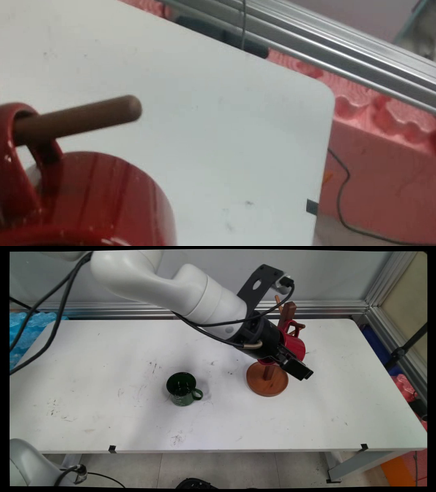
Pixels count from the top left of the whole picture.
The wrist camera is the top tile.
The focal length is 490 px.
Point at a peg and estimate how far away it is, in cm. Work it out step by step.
Location: (79, 121)
Edge pixels: (15, 134), (140, 106)
Size in pixels = √((140 − 15)² + (134 − 106)²) = 128 px
Physical size ≈ 4.6 cm
Depth = focal length × physical size / size in pixels = 490 × 4.6 / 128 = 17.6 cm
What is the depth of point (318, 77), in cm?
103.3
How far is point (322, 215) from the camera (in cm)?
128.2
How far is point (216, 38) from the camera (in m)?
0.92
